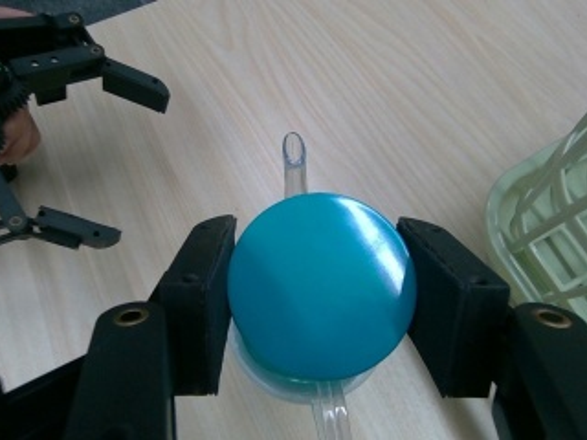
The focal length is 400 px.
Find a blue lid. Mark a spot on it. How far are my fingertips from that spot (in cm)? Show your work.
Where the fingertips would meet: pixel (309, 243), depth ≈ 11.2 cm
Blue lid: pixel (320, 277), depth ≈ 7.8 cm
Ahead = object depth - fingertip depth = 7.8 - 11.2 = -3.4 cm
Right of the fingertips ≈ -0.1 cm
Down from the fingertips ≈ 0.5 cm
Straight-line distance = √(ahead² + right² + down²) = √((-3.4)² + (-0.1)² + 0.5²) = 3.4 cm
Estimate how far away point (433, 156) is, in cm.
28.6
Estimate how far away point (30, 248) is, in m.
0.26
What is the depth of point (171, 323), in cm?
6.9
